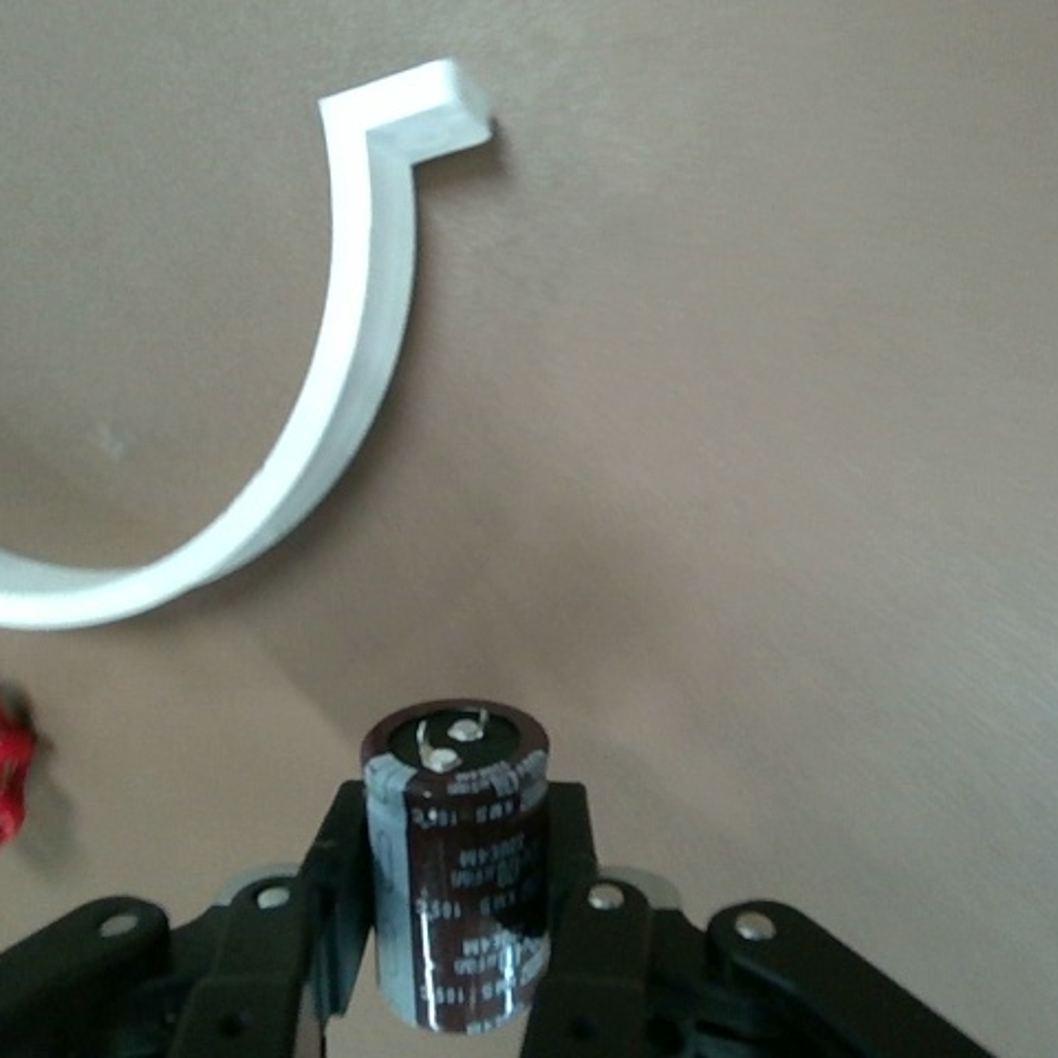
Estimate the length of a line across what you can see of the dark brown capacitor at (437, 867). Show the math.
Physical size ~ 2.7 cm
Edge pixels: (374, 868), (546, 866)
Size in the image = sqrt((546 - 374)**2 + (868 - 866)**2) = 172 px
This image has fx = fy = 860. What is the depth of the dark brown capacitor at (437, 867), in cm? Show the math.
Depth = focal length * physical size / size in the image = 860 * 2.7 / 172 = 13.5 cm
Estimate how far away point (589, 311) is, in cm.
17.0
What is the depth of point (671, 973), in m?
0.108
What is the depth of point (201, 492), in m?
0.192
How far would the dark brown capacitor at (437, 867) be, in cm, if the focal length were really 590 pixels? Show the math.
Depth = focal length * physical size / size in the image = 590 * 2.7 / 172 = 9.3 cm
